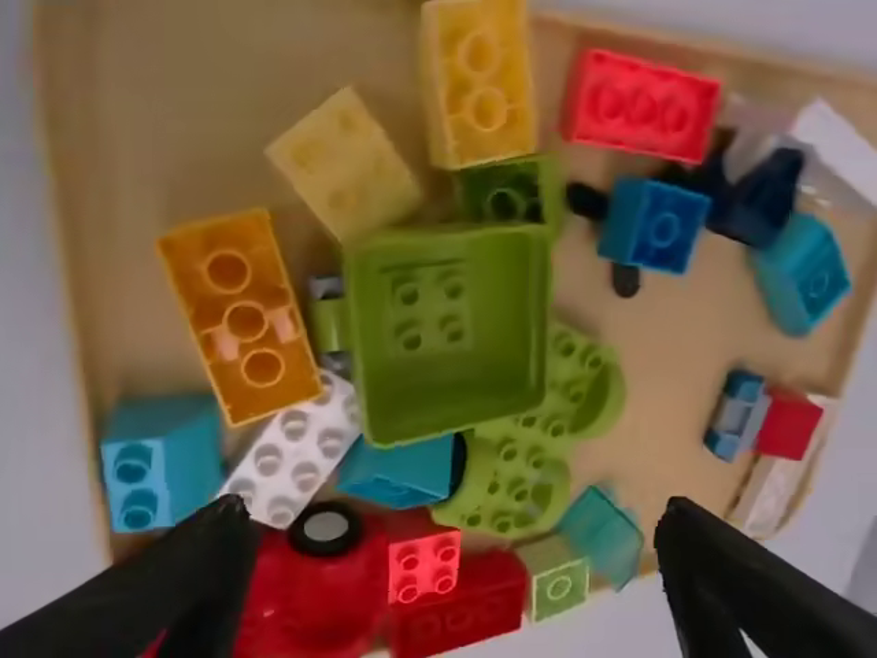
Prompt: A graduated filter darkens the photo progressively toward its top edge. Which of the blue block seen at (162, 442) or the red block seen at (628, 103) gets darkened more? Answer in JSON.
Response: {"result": "the red block"}

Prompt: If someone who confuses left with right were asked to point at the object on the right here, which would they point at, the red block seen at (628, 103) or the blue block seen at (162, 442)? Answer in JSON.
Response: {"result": "the blue block"}

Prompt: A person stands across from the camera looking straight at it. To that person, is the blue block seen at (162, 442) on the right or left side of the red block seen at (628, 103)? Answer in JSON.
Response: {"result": "right"}

